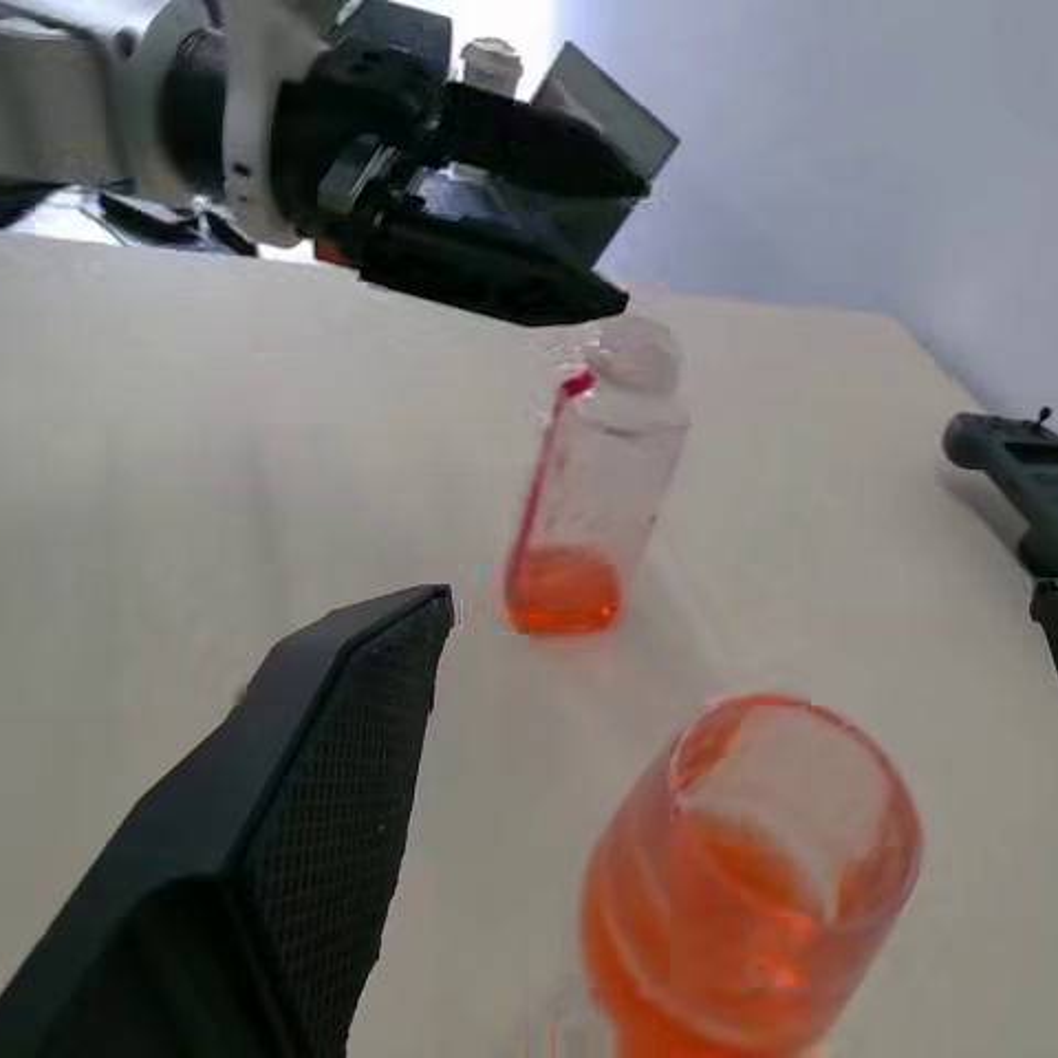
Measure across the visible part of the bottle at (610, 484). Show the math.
Physical size ≈ 5.8 cm
Opposite edges: (539, 461), (660, 501)
Size in the image = √((660 - 539)² + (501 - 461)²) = 127 px
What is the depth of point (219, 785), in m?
0.062
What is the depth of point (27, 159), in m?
0.254
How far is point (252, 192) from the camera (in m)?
0.252
